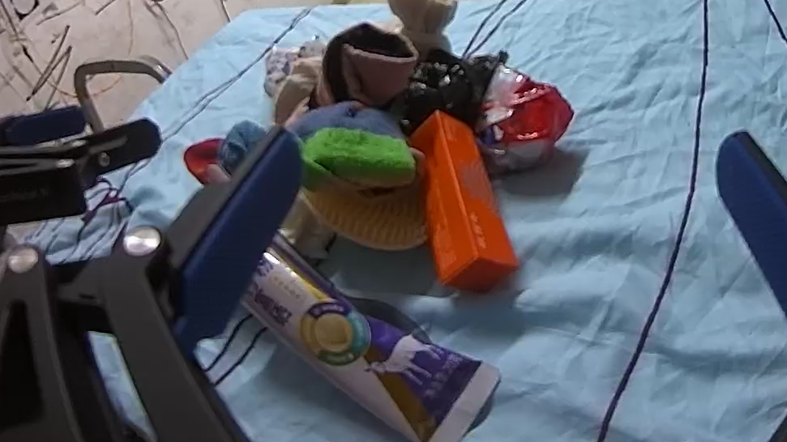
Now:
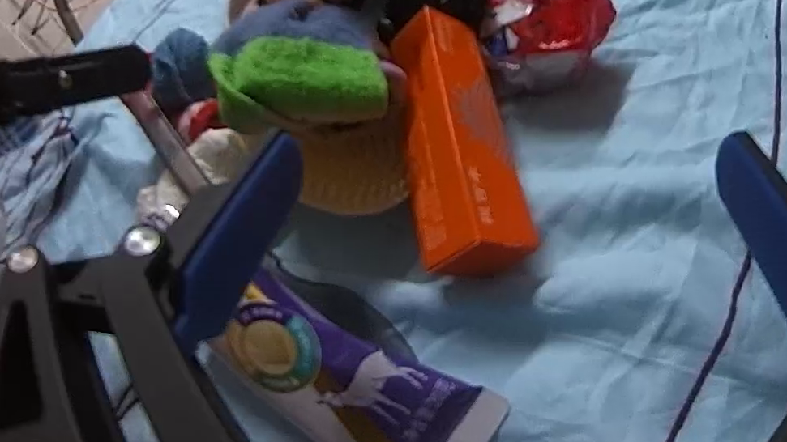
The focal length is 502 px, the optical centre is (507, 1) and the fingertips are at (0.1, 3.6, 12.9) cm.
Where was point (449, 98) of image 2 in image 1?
[455, 170]
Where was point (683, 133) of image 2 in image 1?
[622, 194]
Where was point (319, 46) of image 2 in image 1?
[367, 134]
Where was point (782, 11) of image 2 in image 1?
[703, 105]
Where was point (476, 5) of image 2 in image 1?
[472, 109]
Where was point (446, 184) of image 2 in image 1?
[454, 225]
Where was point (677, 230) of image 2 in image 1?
[617, 257]
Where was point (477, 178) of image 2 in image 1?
[475, 220]
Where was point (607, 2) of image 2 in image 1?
[567, 106]
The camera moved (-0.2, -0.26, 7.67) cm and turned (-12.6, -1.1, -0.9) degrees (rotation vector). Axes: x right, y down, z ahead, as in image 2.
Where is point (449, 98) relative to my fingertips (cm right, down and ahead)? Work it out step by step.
In image 1: (455, 170)
Lens distortion: too large to triangulate
Depth ≈ 14.8 cm
Right of the camera = (x - centre x) · depth / focal length = (449 - 507) · 14.8 / 502 = -1.7 cm
Down from the camera = (y - centre y) · depth / focal length = (98 - 1) · 14.8 / 502 = 2.9 cm
Offset = (right, down, depth) - fingertips = (-1.7, 2.9, 14.8) - (0.1, 3.6, 12.9) = (-1.8, -0.7, 1.9) cm
If I closed now, would that point be between the fingertips? no
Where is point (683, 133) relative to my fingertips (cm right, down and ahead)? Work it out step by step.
In image 1: (622, 194)
Lens distortion: large, but it mostly cancels out here
Corrected for the turn = (622, 194) rotated by (12.6, 1.1, 0.9) degrees = (623, 78)
Disparity in x = 623 - 683 = -60 px
Pixels from centre = 623 - 507 = 116 px
Depth = (focal length · move right - pixels from centre · move ahead) / disparity = (502 · (-0.2) - 116 · 7.67) / (-60) = (-100.4 - 889.72) / (-60) = -990.12 / (-60) = 16.5 cm
Right of the camera ≈ 6.2 cm
Down from the camera ≈ 4.7 cm
Offset = (right, down, depth) - fingertips = (6.2, 4.7, 16.5) - (0.1, 3.6, 12.9) = (6.1, 1.1, 3.6) cm
If I closed now, would that point be between the fingertips? no
